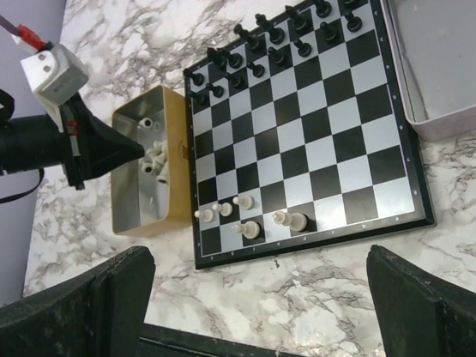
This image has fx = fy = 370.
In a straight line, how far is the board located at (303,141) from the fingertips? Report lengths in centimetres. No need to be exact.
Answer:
27cm in a straight line.
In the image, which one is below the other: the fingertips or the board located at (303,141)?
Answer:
The fingertips appear below the board located at (303,141) in the image.
